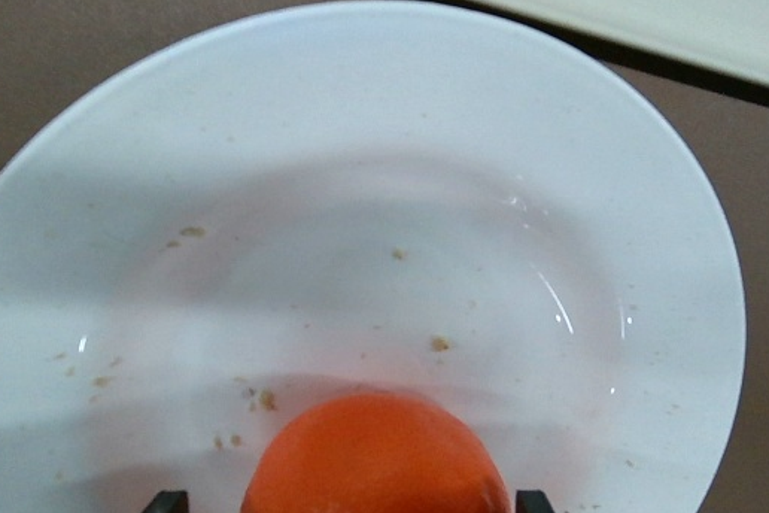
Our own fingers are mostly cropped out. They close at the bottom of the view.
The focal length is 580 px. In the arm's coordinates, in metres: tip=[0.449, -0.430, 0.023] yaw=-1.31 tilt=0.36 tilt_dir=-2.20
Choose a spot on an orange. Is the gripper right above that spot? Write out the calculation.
Orange: at (373, 512)
Spot straight below the gripper: (353, 505)
Offset right in the picture ~ 0.000 m
Offset up in the picture ~ 0.021 m
Picture right, in the arm's axes = (cos(yaw), sin(yaw)) = (cos(-1.31), sin(-1.31)) = (0.258, -0.966)
Picture up, in the arm's axes = (-sin(yaw), cos(yaw)) = (0.966, 0.258)
Move = offset right * picture right + offset up * picture up = 0.000 * (0.258, -0.966) + 0.021 * (0.966, 0.258) = (0.020, 0.005) m
New position = tip + move = (0.449, -0.430) + (0.020, 0.005) = (0.469, -0.425) m
Length of the move = sqrt(0.020**2 + 0.005**2) = 0.021 m
Lined up (within 0.02 m)? 0.021 >= 0.02, so no
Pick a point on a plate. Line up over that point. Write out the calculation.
Plate: at (356, 175)
Spot straight below the gripper: (353, 505)
Offset right in the picture ~ 0.009 m
Offset up in the picture ~ 0.089 m
Picture right, in the arm's axes = (cos(yaw), sin(yaw)) = (cos(-1.31), sin(-1.31)) = (0.258, -0.966)
Picture up, in the arm's axes = (-sin(yaw), cos(yaw)) = (0.966, 0.258)
Move = offset right * picture right + offset up * picture up = 0.009 * (0.258, -0.966) + 0.089 * (0.966, 0.258) = (0.088, 0.014) m
New position = tip + move = (0.449, -0.430) + (0.088, 0.014) = (0.537, -0.416) m
Length of the move = sqrt(0.088**2 + 0.014**2) = 0.089 m
Lined up before the move (within 0.02 m)? 0.089 >= 0.02, so no
